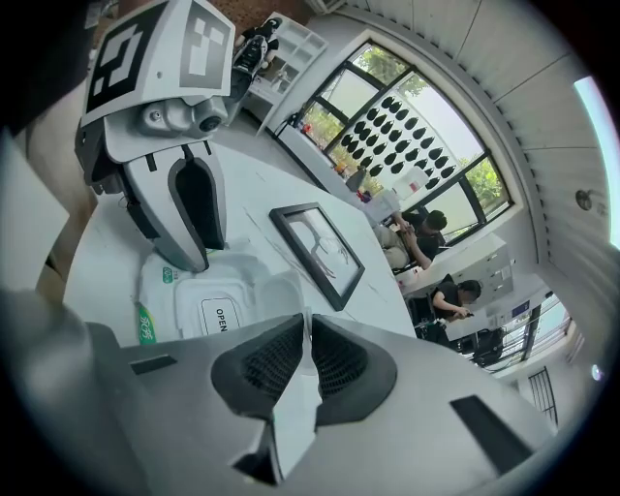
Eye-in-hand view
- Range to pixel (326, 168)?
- 2.19m.
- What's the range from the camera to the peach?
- This photo doesn't show any peach.
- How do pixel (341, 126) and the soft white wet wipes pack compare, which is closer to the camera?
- The soft white wet wipes pack.
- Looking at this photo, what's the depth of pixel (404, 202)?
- 2.12m.
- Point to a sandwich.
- I don't see any sandwich in this image.
